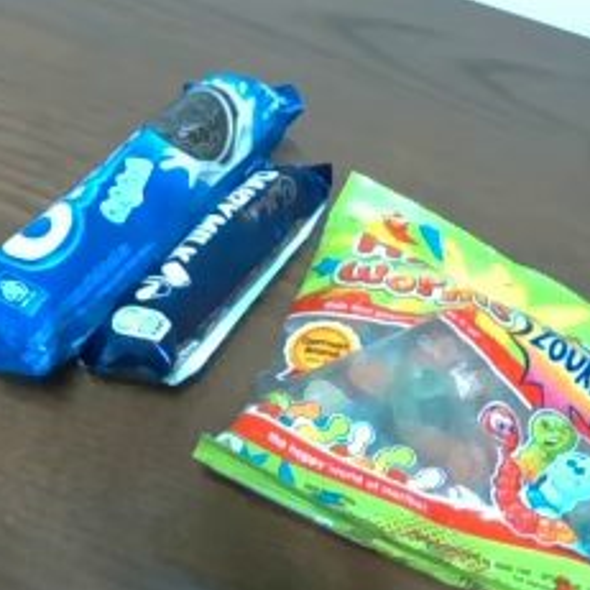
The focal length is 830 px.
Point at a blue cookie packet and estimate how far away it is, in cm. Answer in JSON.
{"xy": [26, 300], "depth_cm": 24.8}
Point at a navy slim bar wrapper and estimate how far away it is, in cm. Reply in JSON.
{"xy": [157, 340], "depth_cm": 26.2}
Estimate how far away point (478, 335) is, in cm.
29.3
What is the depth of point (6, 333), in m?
0.245
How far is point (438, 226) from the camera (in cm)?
34.6
